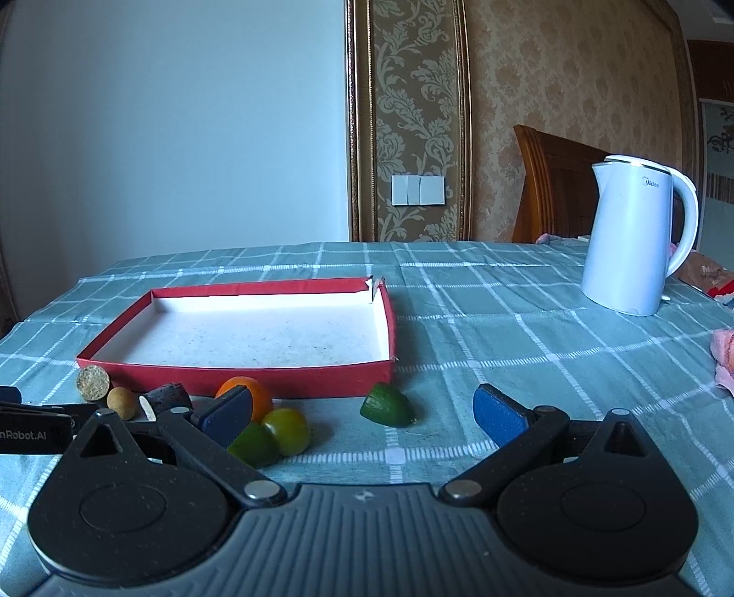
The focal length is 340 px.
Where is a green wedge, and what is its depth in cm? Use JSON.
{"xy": [388, 404], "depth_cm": 23.4}
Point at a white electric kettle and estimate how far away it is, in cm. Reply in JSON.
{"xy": [638, 239], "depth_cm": 36.9}
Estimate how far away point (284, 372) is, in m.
0.25
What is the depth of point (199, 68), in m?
0.71
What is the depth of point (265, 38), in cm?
73.0
